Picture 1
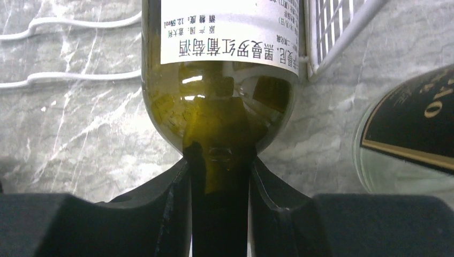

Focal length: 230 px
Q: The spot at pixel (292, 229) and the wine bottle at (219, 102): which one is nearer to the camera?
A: spot at pixel (292, 229)
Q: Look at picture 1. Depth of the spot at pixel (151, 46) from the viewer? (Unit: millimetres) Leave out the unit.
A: 93
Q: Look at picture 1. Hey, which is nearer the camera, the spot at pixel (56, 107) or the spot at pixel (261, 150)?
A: spot at pixel (261, 150)
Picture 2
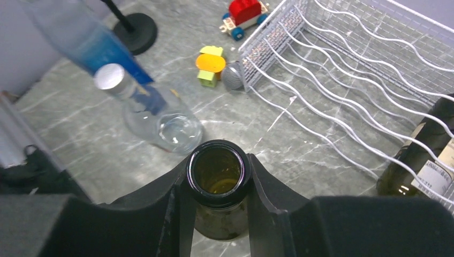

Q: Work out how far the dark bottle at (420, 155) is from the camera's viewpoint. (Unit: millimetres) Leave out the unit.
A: 344
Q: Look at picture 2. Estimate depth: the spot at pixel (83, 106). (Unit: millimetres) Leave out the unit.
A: 527
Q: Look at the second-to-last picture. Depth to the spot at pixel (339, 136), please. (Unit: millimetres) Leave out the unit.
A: 152
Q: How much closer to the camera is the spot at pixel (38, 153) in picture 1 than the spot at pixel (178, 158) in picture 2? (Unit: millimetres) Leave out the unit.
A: 275
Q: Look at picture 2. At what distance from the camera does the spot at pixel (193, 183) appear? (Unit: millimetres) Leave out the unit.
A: 104
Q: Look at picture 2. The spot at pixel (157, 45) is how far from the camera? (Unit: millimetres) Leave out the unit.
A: 551
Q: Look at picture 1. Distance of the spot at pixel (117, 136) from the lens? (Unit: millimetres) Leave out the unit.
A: 177
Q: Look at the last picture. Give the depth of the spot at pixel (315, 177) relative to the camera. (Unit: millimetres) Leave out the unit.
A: 423
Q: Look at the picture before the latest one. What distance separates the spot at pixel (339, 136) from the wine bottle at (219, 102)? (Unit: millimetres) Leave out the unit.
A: 100
